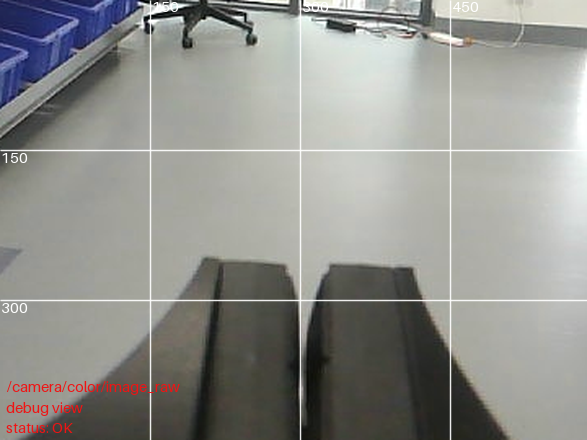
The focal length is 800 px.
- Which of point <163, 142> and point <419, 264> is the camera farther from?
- point <163, 142>
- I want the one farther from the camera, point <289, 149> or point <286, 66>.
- point <286, 66>
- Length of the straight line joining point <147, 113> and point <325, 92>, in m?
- approx. 0.81 meters
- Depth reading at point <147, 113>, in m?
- approx. 3.11 meters
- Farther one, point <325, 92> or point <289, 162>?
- point <325, 92>
